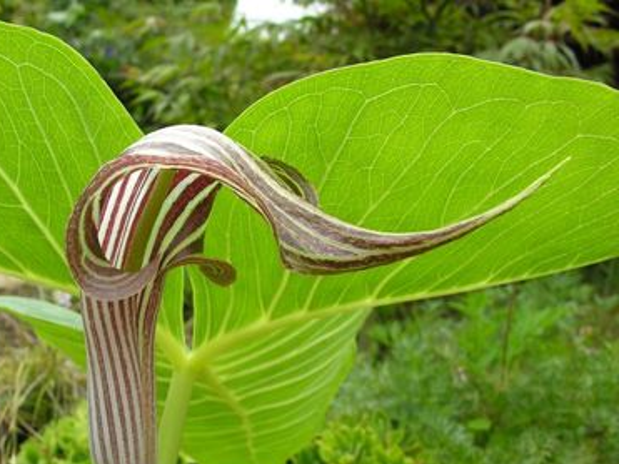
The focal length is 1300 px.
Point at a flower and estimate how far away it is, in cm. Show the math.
Location: (171, 236)
Edge pixels: (87, 336), (551, 172)
Apparent size = √((551 − 87)² + (336 − 172)²) = 492 px
Actual size ≈ 15.0 cm
Depth = focal length × actual size / apparent size = 1300 × 15.0 / 492 = 39.6 cm
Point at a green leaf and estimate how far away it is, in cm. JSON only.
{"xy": [45, 322], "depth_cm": 51.6}
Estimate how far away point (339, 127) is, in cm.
41.6
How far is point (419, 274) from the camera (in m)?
0.457
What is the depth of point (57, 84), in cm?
41.5
